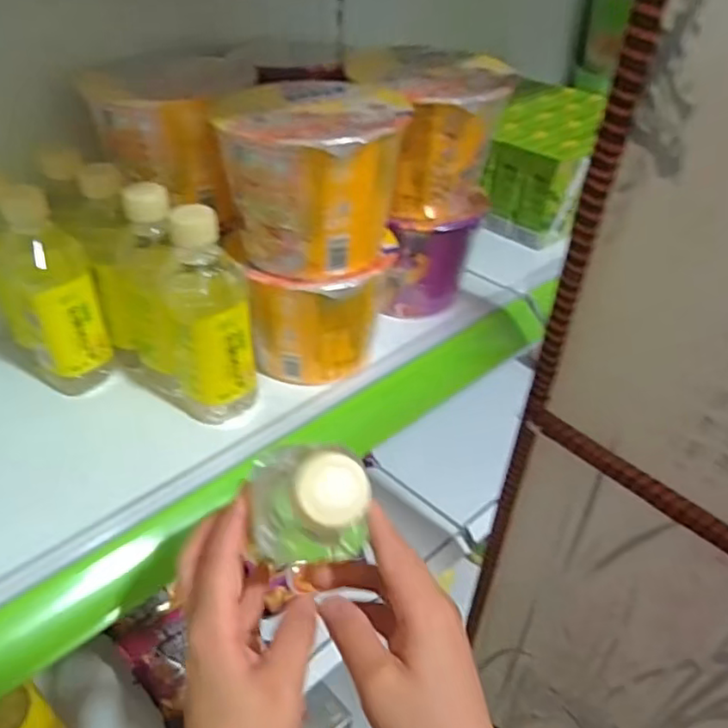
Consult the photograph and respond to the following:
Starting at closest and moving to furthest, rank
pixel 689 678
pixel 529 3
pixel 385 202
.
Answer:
pixel 385 202
pixel 529 3
pixel 689 678

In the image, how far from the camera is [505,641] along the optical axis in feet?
2.988

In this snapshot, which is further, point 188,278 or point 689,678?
point 689,678

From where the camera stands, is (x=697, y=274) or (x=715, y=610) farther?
(x=715, y=610)

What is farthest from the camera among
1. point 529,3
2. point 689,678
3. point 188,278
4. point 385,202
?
point 689,678

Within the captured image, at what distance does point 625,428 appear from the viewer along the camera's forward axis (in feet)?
2.156

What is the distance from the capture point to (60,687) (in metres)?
0.701

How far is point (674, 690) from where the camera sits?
2.301 feet

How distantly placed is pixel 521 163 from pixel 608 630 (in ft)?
1.869

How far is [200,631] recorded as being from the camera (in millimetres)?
264

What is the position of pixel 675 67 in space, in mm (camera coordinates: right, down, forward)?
(216, -203, 493)

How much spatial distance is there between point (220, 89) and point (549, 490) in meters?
0.536

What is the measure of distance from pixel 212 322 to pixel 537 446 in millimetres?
421

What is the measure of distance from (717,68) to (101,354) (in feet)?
1.670

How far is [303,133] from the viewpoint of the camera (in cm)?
44.3

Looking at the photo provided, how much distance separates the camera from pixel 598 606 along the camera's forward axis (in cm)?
74.9

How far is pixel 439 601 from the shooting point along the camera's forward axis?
0.280 metres

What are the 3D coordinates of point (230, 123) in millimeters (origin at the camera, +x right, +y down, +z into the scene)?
(-95, -163, 454)

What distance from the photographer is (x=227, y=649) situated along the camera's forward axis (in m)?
0.259

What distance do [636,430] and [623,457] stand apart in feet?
0.137

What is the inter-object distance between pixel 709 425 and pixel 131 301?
1.652ft

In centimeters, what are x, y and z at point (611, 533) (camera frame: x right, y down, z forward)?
(27.2, 19.2, 69.4)

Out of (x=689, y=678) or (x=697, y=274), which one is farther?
(x=689, y=678)
